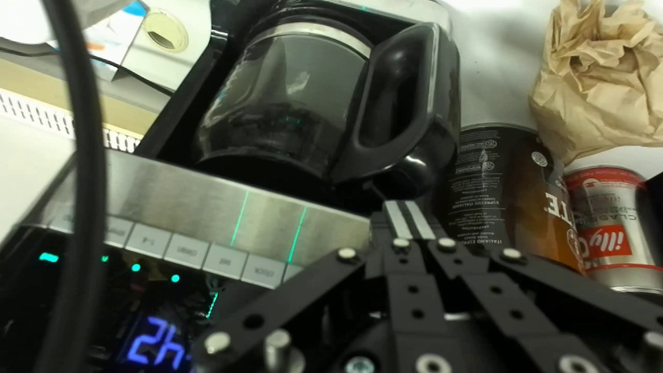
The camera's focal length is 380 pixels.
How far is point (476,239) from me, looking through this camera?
Somewhere near 32.2 centimetres.
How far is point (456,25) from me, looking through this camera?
Somewhere near 33.5 centimetres.
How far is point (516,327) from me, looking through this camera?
Somewhere near 8.4 centimetres.
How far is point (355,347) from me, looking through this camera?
Somewhere near 8.8 centimetres.
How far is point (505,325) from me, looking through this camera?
Somewhere near 8.4 centimetres.
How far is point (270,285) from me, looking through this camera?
Somewhere near 15.6 centimetres.
